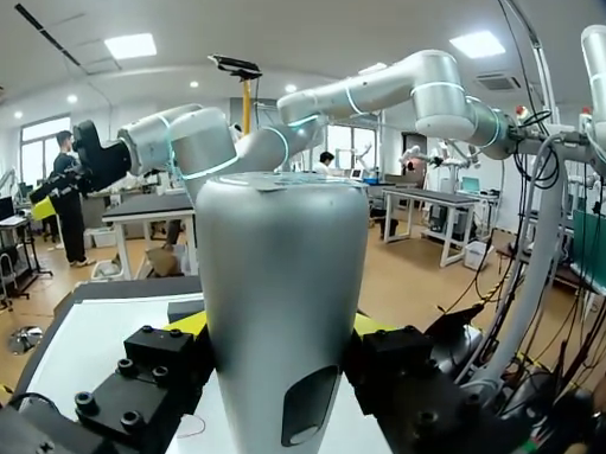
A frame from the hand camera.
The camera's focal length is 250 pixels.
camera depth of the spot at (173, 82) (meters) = 3.27
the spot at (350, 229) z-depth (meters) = 0.07
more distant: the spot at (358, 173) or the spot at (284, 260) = spot at (358, 173)
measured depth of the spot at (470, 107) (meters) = 0.40
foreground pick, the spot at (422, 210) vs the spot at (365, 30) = spot at (365, 30)
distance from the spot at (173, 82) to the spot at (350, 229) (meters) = 4.54
